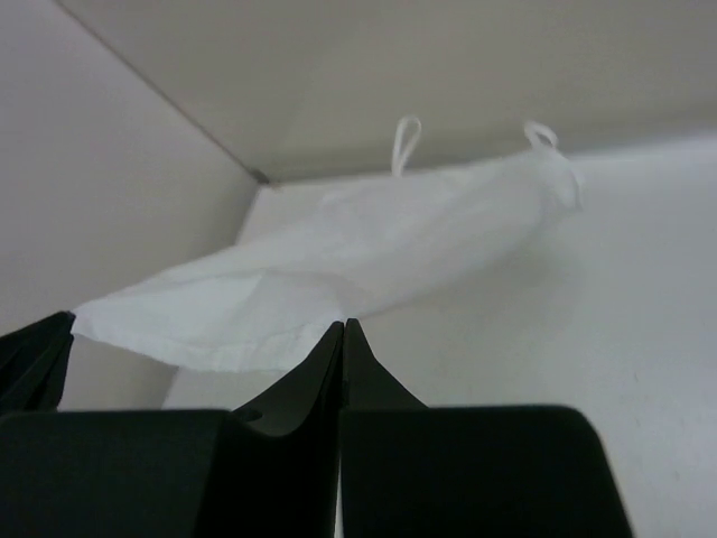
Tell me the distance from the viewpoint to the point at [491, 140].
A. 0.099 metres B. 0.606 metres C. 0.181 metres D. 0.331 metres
B
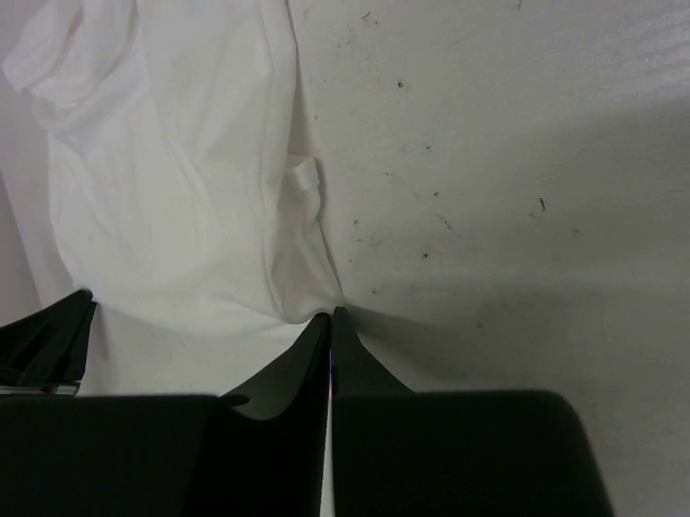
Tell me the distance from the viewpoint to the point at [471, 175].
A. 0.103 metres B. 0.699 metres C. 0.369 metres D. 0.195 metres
A
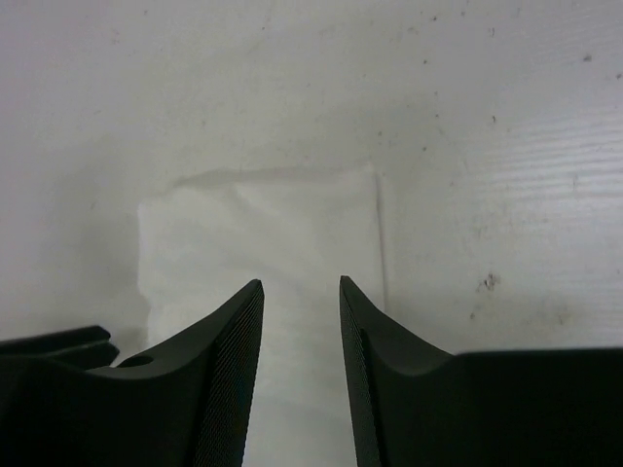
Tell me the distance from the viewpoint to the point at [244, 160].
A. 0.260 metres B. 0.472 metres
A
